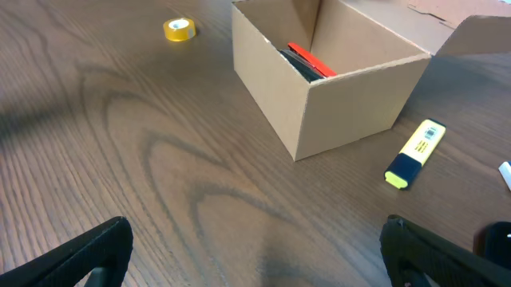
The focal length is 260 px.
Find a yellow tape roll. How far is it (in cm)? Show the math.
Position in the image: (178, 27)
Opposite edges: (165, 32), (195, 27)
Size in the image = sqrt((195 - 165)^2 + (32 - 27)^2) = 30 px
True size ≈ 5.3 cm
Distance from the camera = focal length * true size / size in the image = 260 * 5.3 / 30 = 45.9 cm
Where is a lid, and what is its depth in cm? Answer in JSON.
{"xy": [423, 22], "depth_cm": 33.0}
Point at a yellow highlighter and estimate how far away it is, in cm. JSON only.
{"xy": [403, 170], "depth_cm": 25.4}
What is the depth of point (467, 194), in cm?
25.4
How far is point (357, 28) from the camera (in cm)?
30.6
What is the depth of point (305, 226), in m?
0.23
